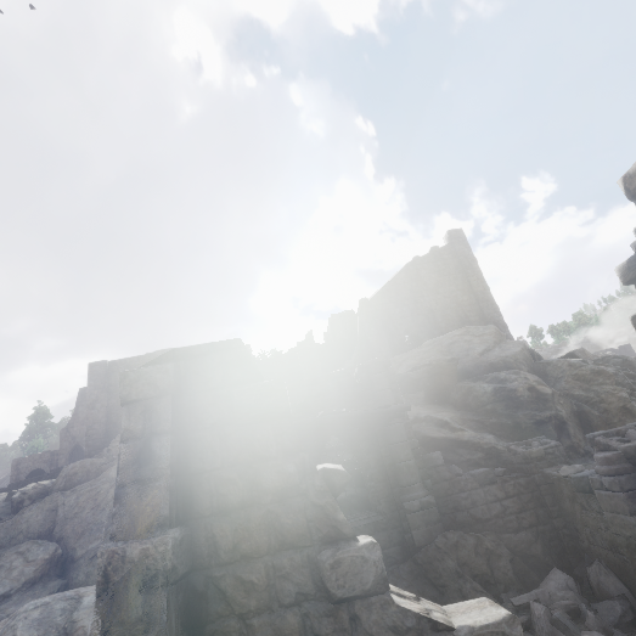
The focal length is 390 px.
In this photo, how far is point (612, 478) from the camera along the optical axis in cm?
921

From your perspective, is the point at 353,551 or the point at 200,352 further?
the point at 200,352

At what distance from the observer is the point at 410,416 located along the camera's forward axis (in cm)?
1849

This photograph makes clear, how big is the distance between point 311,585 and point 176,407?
248cm

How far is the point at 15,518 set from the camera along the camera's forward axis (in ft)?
66.8

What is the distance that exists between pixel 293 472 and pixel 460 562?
9.92 metres

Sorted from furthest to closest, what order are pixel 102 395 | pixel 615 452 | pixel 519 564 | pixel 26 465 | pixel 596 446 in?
pixel 26 465, pixel 102 395, pixel 519 564, pixel 596 446, pixel 615 452

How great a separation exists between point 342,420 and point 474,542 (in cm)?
571

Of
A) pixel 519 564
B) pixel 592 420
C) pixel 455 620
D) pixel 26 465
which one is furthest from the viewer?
pixel 26 465

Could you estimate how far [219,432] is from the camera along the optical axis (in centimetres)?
479

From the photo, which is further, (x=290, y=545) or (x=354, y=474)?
(x=354, y=474)

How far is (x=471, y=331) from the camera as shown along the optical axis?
986 inches

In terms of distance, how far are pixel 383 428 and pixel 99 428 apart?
66.7ft

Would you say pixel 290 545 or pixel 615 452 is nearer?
pixel 290 545

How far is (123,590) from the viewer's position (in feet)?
12.1

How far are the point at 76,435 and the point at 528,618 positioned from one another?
1708 inches

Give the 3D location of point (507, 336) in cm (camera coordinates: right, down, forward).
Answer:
(1422, 140, 3005)

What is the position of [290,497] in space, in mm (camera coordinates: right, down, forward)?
(-330, 2054, 4533)

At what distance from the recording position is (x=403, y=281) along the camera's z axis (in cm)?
3164

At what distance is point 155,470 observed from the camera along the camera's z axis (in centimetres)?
432

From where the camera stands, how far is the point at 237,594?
4.19 metres

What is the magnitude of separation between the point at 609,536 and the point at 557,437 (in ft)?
25.2

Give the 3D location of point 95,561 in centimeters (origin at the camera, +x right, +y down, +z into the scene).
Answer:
(-996, 1086, 1751)
